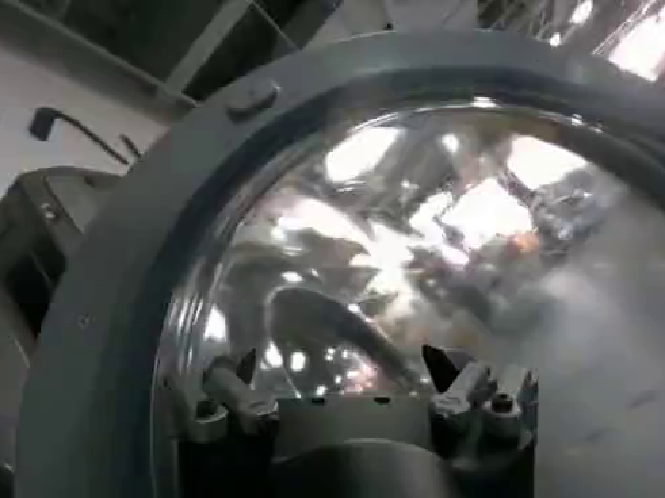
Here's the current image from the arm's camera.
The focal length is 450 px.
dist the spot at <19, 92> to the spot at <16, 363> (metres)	2.390
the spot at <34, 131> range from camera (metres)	1.993
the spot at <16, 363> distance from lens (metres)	0.329
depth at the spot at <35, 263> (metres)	0.467
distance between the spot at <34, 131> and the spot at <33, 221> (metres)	1.891
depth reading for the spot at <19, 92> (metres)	2.150
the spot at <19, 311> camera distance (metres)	0.372
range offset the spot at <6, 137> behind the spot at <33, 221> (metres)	1.336
